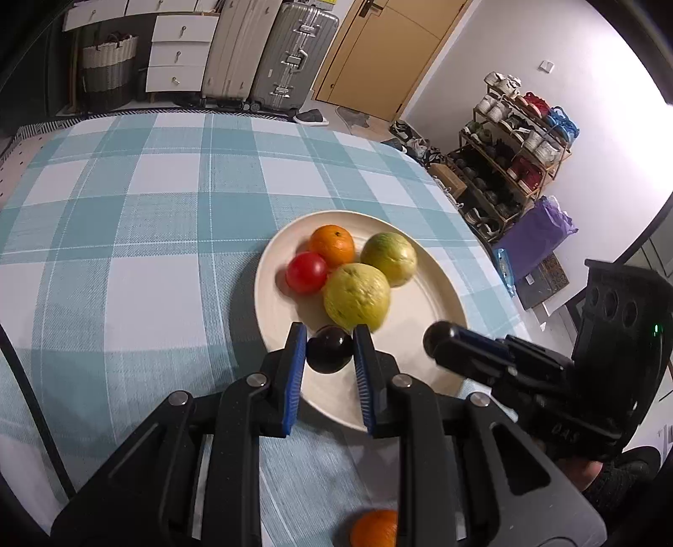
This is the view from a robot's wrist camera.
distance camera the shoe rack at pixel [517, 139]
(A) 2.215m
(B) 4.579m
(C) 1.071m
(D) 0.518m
C
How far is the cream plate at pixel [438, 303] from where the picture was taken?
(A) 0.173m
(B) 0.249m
B
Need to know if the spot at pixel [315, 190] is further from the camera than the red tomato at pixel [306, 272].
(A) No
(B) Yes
B
